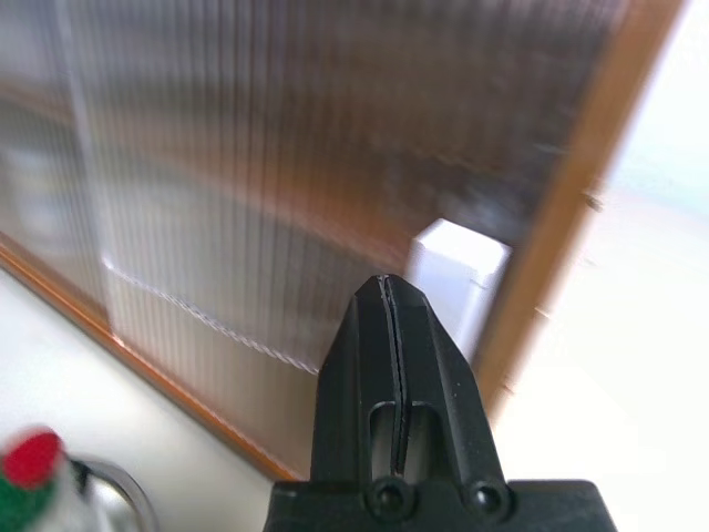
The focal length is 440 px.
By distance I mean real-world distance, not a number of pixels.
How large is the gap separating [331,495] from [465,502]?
18 mm

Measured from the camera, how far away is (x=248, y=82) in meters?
0.143

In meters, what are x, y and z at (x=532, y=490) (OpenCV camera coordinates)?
(0.026, 0.032, 0.060)

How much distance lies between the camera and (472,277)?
0.103m

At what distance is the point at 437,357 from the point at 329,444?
2.3 cm

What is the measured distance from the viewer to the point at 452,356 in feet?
0.248

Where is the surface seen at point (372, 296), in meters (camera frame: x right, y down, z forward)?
(0.006, 0.007, 0.090)

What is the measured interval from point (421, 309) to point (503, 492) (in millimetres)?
35

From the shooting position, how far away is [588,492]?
6.1 centimetres

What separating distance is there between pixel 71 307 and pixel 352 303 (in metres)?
0.260

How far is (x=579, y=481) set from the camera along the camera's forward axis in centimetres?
6.2

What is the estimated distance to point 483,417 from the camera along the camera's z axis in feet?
0.218

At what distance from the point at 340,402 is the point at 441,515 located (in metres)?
0.021

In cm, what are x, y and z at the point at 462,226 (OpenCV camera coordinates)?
(3.2, -1.0, 11.8)

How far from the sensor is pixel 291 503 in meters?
0.057

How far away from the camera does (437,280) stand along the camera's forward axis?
0.103 meters

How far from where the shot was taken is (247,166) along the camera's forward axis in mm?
158
